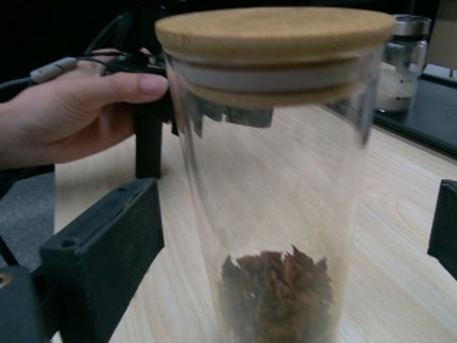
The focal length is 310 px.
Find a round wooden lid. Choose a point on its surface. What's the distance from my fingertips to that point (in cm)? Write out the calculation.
Where the fingertips would meet: at (290, 189), depth ≈ 11.2 cm
Round wooden lid: at (280, 43), depth ≈ 6.8 cm
Ahead = object depth - fingertip depth = 6.8 - 11.2 = -4.4 cm
Right of the fingertips ≈ -0.6 cm
Down from the fingertips ≈ -3.4 cm
Straight-line distance = √(ahead² + right² + down²) = √((-4.4)² + (-0.6)² + (-3.4)²) = 5.6 cm
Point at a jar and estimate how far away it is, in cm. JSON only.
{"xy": [274, 66], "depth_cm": 7.2}
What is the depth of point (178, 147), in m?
0.36
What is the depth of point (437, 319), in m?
0.17
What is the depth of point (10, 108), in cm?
21.5
